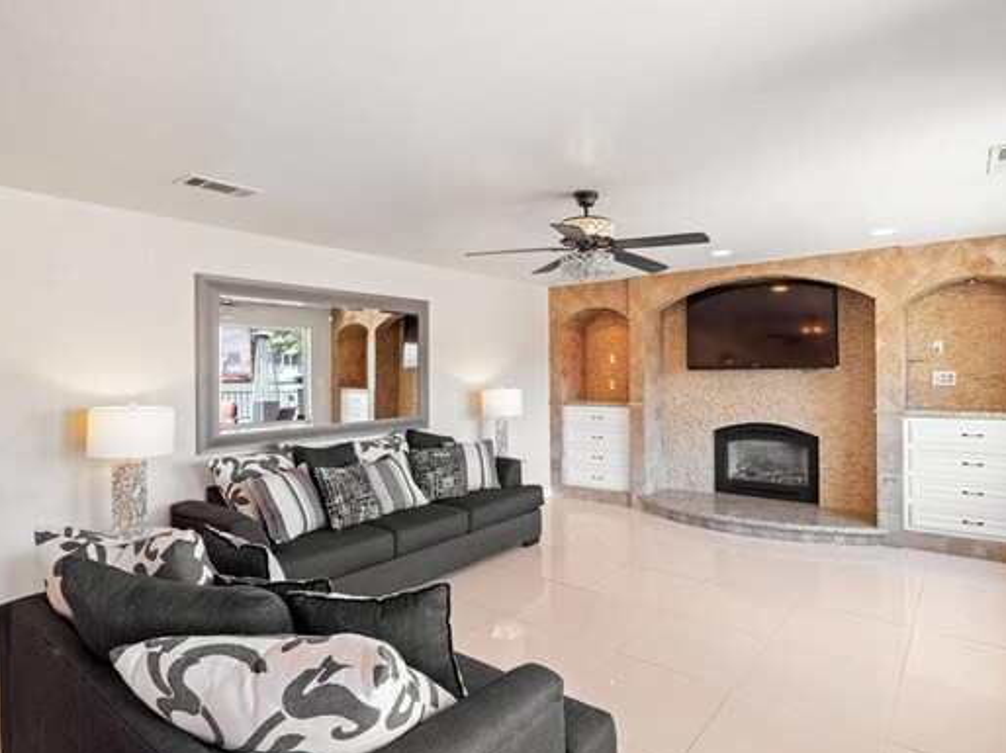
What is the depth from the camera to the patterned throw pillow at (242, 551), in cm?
193.8
